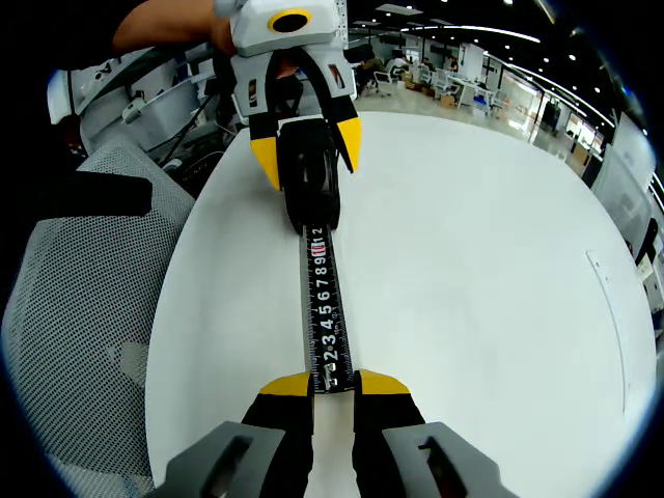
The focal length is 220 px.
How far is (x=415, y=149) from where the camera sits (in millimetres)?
281

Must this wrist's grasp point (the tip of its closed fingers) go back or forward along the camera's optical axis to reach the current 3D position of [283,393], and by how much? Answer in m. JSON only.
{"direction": "back", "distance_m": 0.047}

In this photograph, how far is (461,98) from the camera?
2376 mm

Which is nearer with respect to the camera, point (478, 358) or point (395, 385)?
point (395, 385)

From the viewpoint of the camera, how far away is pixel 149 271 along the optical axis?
188 millimetres

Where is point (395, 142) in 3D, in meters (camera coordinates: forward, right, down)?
(0.294, 0.093, -0.186)

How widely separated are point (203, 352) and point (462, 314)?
0.193 meters

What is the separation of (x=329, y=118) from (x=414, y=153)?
170mm

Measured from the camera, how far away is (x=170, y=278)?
0.164m

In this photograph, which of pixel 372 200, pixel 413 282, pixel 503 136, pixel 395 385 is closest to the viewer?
pixel 395 385

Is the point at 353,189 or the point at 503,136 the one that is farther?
the point at 503,136

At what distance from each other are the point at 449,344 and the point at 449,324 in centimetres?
1.6

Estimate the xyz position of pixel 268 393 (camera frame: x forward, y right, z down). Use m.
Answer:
(0.078, -0.028, 0.055)

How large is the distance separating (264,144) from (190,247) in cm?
12.2

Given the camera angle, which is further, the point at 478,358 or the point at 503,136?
the point at 503,136

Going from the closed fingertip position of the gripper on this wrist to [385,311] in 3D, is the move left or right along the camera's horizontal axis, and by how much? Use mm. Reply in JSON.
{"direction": "right", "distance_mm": 31}

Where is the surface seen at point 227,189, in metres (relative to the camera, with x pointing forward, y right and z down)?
(0.235, -0.132, -0.090)

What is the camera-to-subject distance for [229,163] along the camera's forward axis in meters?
0.285

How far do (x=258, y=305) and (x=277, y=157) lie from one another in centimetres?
12.6

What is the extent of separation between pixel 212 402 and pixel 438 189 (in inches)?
11.61

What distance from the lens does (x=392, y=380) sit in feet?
0.297

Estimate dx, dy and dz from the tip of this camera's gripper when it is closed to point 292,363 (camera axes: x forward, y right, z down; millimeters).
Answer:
(2, -31, 2)

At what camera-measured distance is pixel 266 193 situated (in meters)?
0.224

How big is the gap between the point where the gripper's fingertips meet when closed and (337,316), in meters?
0.030

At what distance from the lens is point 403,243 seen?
0.181m

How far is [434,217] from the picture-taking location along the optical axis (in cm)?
19.9

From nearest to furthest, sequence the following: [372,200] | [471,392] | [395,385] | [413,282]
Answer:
[395,385] → [471,392] → [413,282] → [372,200]
